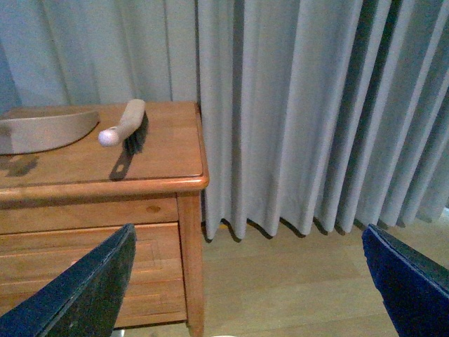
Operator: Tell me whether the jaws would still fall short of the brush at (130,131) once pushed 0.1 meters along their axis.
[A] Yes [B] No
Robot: [A] Yes
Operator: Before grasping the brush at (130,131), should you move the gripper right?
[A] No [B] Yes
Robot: [A] No
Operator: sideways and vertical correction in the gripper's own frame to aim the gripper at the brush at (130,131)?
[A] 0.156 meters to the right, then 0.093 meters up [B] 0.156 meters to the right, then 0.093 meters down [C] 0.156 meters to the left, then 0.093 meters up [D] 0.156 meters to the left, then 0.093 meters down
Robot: [D] 0.156 meters to the left, then 0.093 meters down
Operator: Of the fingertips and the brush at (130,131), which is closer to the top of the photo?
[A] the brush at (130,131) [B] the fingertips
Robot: [A] the brush at (130,131)
